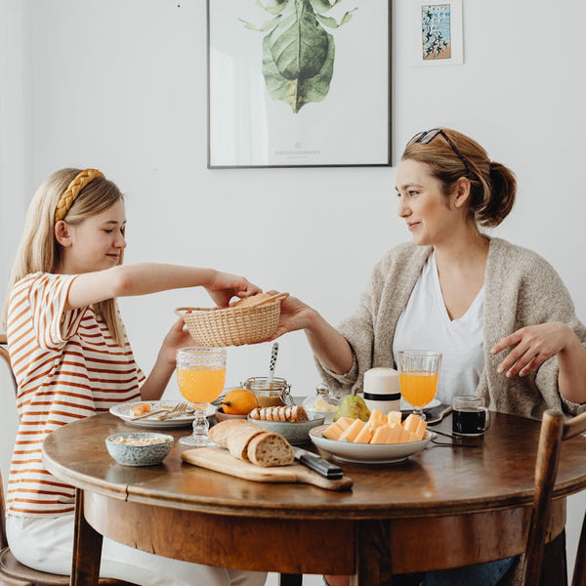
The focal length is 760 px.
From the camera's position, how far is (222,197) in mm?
2848

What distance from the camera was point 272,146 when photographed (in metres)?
2.78

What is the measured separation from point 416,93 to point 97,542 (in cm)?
189

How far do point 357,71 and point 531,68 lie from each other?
0.59 m

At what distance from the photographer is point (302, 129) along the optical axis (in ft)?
9.07

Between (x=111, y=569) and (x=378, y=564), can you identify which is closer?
(x=378, y=564)

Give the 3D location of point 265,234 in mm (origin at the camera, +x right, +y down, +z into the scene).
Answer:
(-103, -215, 2824)

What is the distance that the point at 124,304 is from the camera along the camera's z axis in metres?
2.91

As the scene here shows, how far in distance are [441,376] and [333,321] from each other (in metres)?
0.70

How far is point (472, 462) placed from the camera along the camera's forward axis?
4.41 feet

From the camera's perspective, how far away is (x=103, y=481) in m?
1.21

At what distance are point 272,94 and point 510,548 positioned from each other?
198 centimetres

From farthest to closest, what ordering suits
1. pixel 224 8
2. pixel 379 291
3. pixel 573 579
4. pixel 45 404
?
1. pixel 224 8
2. pixel 379 291
3. pixel 45 404
4. pixel 573 579

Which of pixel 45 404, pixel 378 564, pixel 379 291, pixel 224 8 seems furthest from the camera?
pixel 224 8

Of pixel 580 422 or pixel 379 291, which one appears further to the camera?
pixel 379 291

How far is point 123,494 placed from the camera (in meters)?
1.18

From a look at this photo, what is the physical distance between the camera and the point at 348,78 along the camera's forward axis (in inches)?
107

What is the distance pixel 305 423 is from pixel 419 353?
1.04ft

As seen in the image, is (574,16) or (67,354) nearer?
(67,354)

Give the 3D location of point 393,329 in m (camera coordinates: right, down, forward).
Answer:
(0.30, 0.11, 2.29)

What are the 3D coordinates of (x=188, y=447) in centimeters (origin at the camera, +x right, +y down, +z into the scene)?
(-20, 29, 145)

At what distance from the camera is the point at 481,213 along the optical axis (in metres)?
2.26

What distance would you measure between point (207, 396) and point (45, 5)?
2040mm
